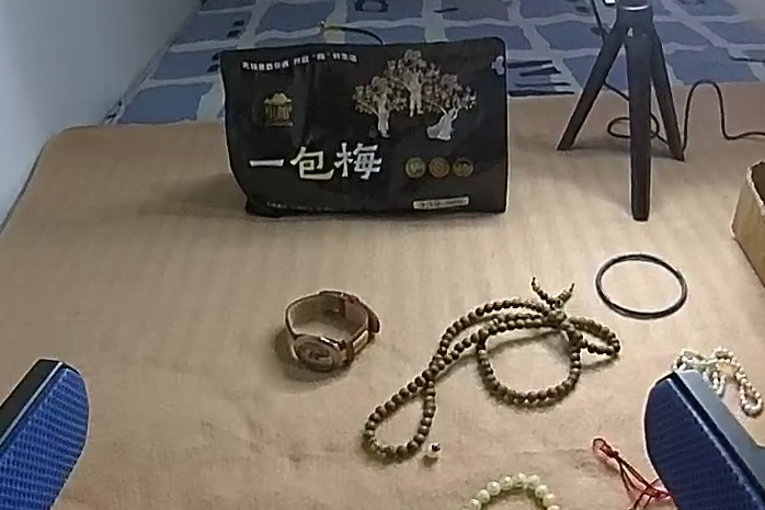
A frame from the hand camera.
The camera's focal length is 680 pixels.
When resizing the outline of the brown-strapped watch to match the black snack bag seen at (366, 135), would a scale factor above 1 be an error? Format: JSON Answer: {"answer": "no"}
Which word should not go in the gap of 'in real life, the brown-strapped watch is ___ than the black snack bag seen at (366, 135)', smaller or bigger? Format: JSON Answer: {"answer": "bigger"}
